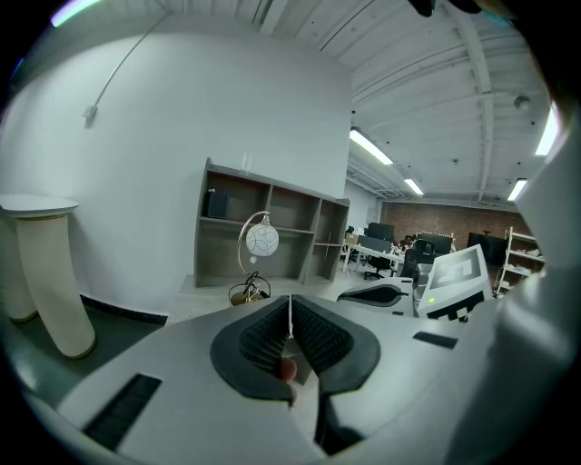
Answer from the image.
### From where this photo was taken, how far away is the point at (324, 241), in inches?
~39.6 in

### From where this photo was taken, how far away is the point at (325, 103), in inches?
~33.7 in

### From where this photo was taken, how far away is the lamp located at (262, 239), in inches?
~19.5 in

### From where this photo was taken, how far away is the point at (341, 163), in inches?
~39.1 in

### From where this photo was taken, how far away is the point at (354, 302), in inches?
~6.6 in

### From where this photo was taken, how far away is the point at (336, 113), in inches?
~35.8 in

